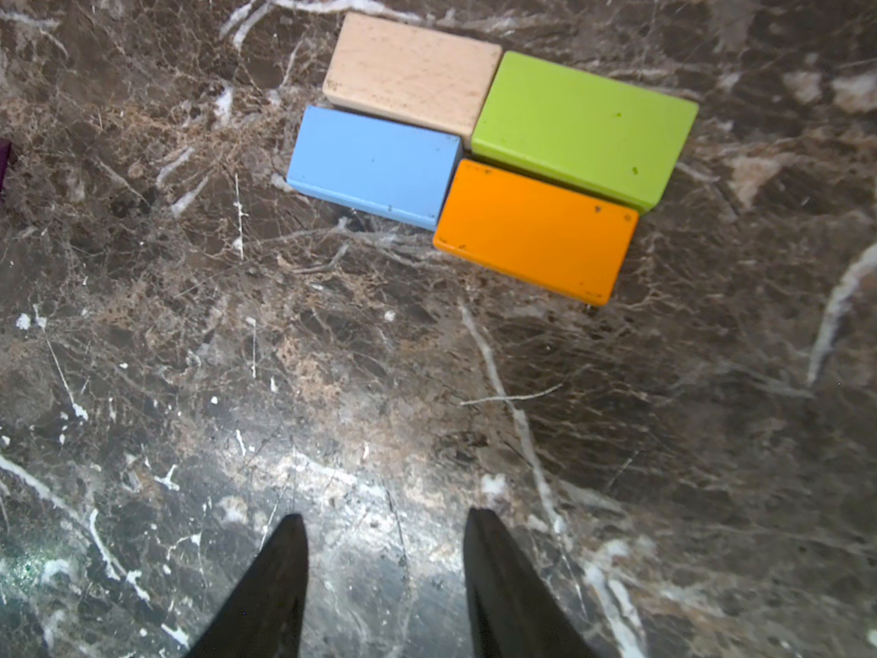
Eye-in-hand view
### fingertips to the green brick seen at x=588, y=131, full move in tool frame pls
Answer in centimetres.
Right by 6.2 cm, up by 7.7 cm, forward by 7.2 cm.

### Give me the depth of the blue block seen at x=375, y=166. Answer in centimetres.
Approx. 14.2 cm.

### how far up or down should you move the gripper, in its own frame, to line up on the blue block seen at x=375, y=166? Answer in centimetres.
Up by 6.6 cm.

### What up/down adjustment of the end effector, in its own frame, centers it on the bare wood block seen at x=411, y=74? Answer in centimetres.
Up by 9.3 cm.

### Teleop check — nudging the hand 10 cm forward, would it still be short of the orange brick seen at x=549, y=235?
No.

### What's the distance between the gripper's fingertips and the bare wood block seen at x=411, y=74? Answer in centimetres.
Approx. 13.4 cm.

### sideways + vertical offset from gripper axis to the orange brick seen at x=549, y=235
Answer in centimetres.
Right by 5.1 cm, up by 5.0 cm.

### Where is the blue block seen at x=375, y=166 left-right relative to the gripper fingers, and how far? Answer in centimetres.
Left by 0.6 cm.

